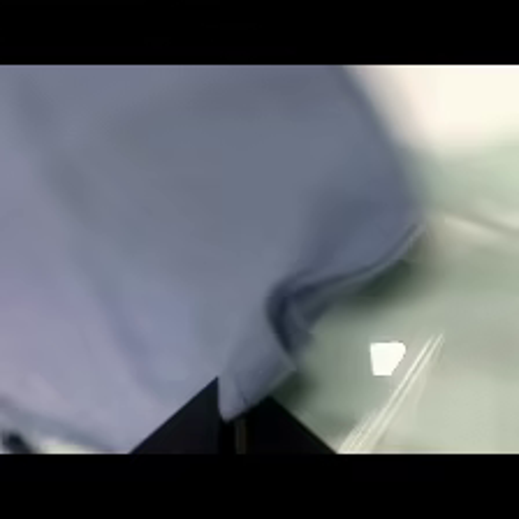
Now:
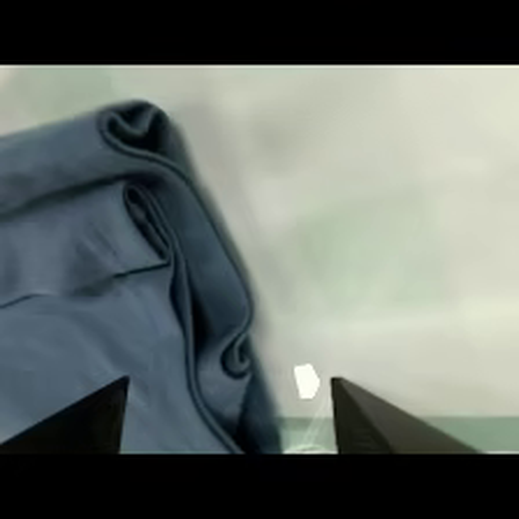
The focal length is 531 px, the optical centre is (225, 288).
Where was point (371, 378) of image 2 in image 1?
out of view
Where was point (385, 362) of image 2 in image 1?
out of view
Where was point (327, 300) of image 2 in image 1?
out of view
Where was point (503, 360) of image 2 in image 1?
out of view
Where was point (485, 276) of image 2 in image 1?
out of view
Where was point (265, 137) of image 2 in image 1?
out of view
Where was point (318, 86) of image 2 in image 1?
out of view
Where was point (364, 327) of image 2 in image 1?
out of view
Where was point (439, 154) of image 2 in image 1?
out of view
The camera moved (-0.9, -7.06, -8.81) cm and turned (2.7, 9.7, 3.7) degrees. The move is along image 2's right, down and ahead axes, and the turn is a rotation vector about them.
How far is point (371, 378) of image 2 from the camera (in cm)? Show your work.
In image 1: out of view, so can't triangulate
Depth by eye ≈ 20.8 cm
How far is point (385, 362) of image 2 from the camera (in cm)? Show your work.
In image 1: out of view, so can't triangulate
Depth by eye ≈ 20.0 cm
